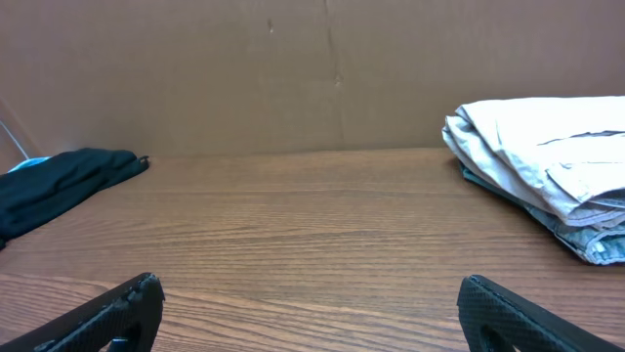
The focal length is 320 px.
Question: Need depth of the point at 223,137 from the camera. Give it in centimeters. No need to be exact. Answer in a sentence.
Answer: The range from the camera to the point at 223,137 is 68 cm.

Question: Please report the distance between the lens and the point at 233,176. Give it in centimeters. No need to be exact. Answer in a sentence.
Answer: The range from the camera to the point at 233,176 is 60 cm.

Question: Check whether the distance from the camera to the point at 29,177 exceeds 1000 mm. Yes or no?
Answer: No

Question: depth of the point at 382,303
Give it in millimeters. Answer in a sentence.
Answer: Measured from the camera, the point at 382,303 is 302 mm away.

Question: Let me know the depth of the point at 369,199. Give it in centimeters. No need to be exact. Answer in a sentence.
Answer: Measured from the camera, the point at 369,199 is 46 cm away.

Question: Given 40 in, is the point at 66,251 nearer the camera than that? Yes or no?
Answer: Yes

